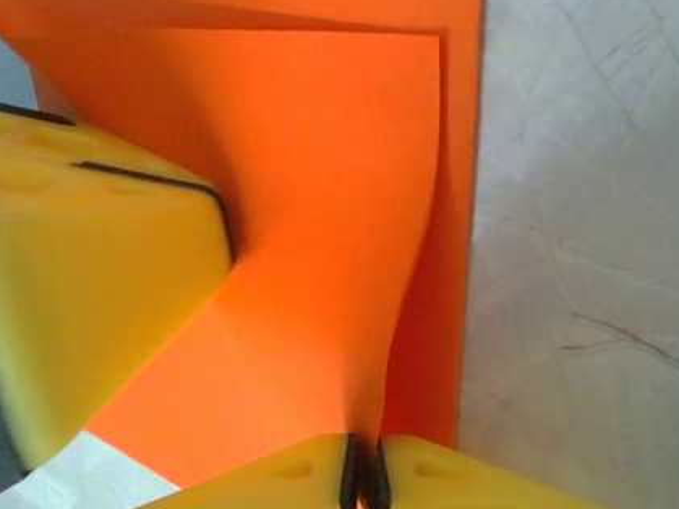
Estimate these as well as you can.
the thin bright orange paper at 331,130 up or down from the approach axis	up
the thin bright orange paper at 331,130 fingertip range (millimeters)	49
